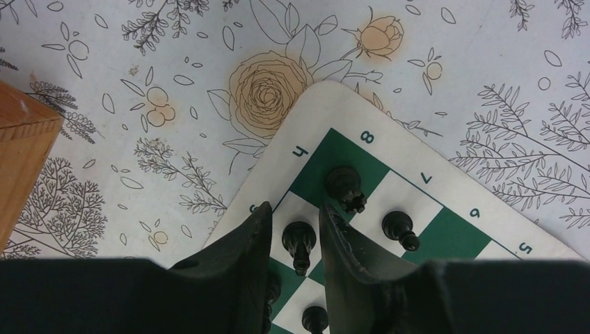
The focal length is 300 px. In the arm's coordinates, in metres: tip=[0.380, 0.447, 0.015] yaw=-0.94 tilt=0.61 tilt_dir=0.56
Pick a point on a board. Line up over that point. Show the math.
Board: at (322, 104)
Going straight down, the gripper lands at: (295, 204)
Offset right in the picture ≈ 0.014 m
Offset up in the picture ≈ 0.049 m
Picture right, in the arm's axes = (cos(yaw), sin(yaw)) = (cos(-0.94), sin(-0.94)) = (0.590, -0.808)
Picture up, in the arm's axes = (-sin(yaw), cos(yaw)) = (0.808, 0.590)
Move = offset right × picture right + offset up × picture up = 0.014 × (0.590, -0.808) + 0.049 × (0.808, 0.590) = (0.048, 0.018) m
New position = tip + move = (0.380, 0.447) + (0.048, 0.018) = (0.428, 0.465) m
Distance to move = √(0.048² + 0.018²) = 0.051 m
Lined up to begin with (within 0.02 m)? 0.051 ≥ 0.02, so no
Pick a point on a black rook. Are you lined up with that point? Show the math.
Black rook: at (345, 188)
Going straight down, the gripper lands at: (295, 204)
Offset right in the picture ≈ 0.023 m
Offset up in the picture ≈ 0.010 m
Picture right, in the arm's axes = (cos(yaw), sin(yaw)) = (cos(-0.94), sin(-0.94)) = (0.590, -0.808)
Picture up, in the arm's axes = (-sin(yaw), cos(yaw)) = (0.808, 0.590)
Move = offset right × picture right + offset up × picture up = 0.023 × (0.590, -0.808) + 0.010 × (0.808, 0.590) = (0.022, -0.013) m
New position = tip + move = (0.380, 0.447) + (0.022, -0.013) = (0.402, 0.434) m
Distance to move = √(0.022² + (-0.013)²) = 0.026 m
Lined up (within 0.02 m)? 0.026 ≥ 0.02, so no
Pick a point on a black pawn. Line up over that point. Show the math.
Black pawn: at (299, 242)
Going straight down, the gripper lands at: (295, 204)
Offset right in the picture ≈ 0.002 m
Offset up in the picture ≈ -0.018 m
Picture right, in the arm's axes = (cos(yaw), sin(yaw)) = (cos(-0.94), sin(-0.94)) = (0.590, -0.808)
Picture up, in the arm's axes = (-sin(yaw), cos(yaw)) = (0.808, 0.590)
Move = offset right × picture right + offset up × picture up = 0.002 × (0.590, -0.808) + (-0.018) × (0.808, 0.590) = (-0.013, -0.012) m
New position = tip + move = (0.380, 0.447) + (-0.013, -0.012) = (0.367, 0.435) m
Distance to move = √((-0.013)² + (-0.012)²) = 0.018 m
Lined up to begin with (within 0.02 m)? 0.018 < 0.02, so yes
